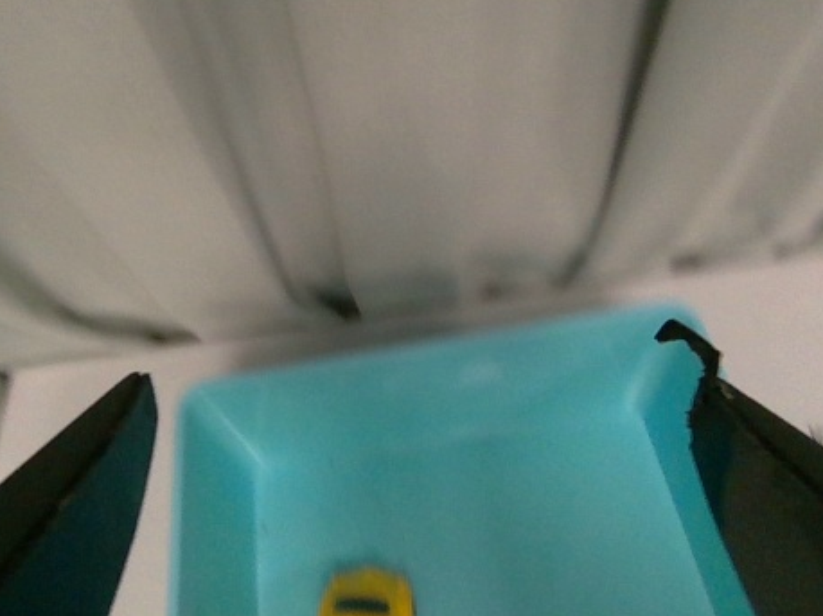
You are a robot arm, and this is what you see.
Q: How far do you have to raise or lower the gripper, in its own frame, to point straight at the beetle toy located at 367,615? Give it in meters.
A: Down: 0.254 meters
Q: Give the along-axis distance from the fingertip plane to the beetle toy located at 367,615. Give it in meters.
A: About 0.120 meters
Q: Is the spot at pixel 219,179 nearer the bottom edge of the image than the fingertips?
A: No
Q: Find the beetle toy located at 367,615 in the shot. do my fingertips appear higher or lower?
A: Higher
